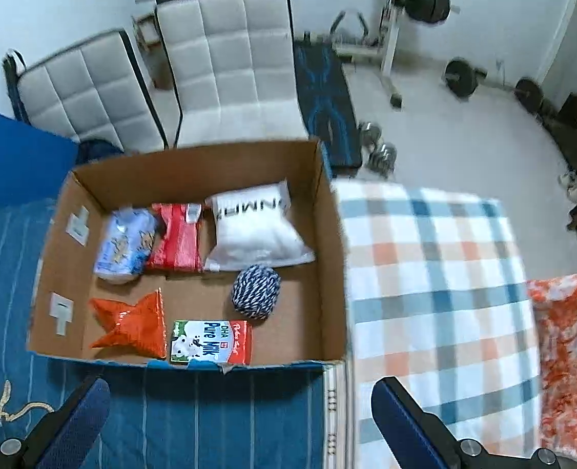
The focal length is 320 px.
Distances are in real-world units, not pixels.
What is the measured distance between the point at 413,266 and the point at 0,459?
1.651 feet

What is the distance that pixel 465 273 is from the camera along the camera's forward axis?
459 mm

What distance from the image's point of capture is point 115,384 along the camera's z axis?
345 mm

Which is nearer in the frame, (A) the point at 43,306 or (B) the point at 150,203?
(A) the point at 43,306

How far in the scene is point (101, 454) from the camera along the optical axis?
291 millimetres

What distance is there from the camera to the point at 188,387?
35.4 centimetres

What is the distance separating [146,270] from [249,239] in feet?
0.56

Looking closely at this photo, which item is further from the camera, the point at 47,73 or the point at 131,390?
the point at 47,73

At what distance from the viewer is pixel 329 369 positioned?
38.1 centimetres

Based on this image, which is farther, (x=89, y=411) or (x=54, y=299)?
(x=54, y=299)

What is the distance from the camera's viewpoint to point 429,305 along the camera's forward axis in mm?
432

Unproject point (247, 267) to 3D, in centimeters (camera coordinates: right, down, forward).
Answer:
(-5.2, 4.2, 39.7)

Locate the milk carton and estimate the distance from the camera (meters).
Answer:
(209, 343), 0.363 meters

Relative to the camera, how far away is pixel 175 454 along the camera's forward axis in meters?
0.31

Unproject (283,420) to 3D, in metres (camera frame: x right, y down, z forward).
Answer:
(-0.001, 0.227, 0.339)

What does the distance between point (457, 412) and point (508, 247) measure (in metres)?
0.32

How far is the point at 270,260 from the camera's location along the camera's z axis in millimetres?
414

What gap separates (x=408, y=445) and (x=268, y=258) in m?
0.34

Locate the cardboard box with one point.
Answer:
(331, 259)
